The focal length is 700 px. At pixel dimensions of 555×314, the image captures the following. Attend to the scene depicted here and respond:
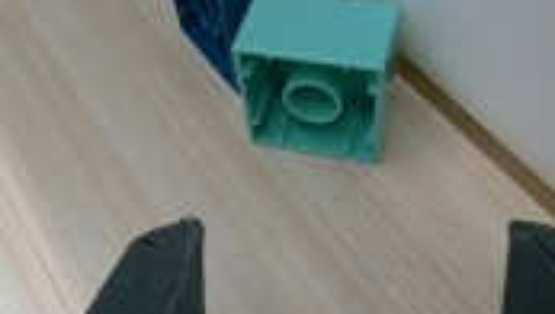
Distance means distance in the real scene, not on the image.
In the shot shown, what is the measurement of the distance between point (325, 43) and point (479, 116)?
3.8 centimetres

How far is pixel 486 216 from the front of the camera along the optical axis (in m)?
0.152

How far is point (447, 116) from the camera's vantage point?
0.559 feet

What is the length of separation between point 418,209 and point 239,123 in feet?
0.164

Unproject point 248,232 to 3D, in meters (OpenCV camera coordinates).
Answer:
(-0.006, 0.017, 0.155)

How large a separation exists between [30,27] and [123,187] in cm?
6.7

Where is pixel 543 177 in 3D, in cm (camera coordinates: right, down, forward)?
(5.5, 0.4, 14.4)

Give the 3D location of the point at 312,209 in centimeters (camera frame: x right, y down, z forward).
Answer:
(0.8, 1.2, 15.7)

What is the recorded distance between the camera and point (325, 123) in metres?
0.166

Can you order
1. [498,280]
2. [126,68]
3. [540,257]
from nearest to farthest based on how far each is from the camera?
[540,257] → [498,280] → [126,68]

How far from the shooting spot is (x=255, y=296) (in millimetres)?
145

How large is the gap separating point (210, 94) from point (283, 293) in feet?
0.199

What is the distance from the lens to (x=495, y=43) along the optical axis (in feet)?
0.443

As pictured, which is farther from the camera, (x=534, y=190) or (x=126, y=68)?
(x=126, y=68)

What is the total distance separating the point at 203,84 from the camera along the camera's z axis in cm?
18.4

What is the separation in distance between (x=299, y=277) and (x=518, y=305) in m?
0.062

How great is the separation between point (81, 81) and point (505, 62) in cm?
10.9

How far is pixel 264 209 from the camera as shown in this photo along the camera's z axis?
15.8cm

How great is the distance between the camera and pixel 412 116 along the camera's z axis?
0.562 ft

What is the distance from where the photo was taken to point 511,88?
0.138 meters

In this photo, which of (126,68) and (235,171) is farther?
(126,68)

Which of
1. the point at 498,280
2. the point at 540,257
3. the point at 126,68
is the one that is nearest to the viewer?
the point at 540,257
